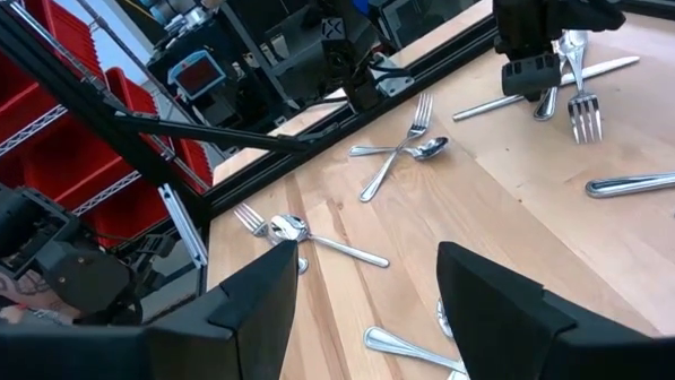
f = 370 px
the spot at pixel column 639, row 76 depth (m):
0.42
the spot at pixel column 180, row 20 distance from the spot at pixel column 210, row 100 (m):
0.56
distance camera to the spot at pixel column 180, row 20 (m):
2.34
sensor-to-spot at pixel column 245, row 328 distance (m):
0.06
